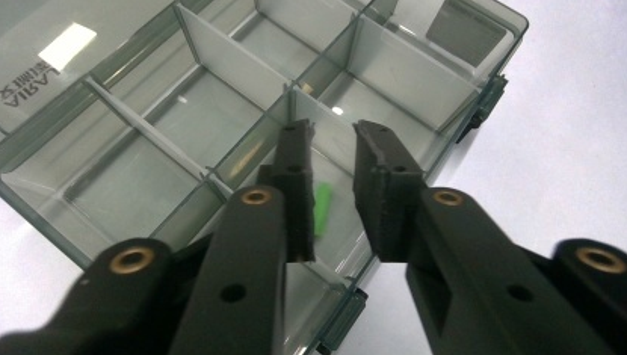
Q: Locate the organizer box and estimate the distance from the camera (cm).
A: (x=221, y=65), 16.2 centimetres
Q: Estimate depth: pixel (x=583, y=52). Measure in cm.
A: 20.3 centimetres or so.
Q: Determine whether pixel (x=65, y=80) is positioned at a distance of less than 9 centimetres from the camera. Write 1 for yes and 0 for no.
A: 0
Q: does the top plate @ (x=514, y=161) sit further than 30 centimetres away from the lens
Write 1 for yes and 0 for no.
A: I can't find the top plate in this picture.
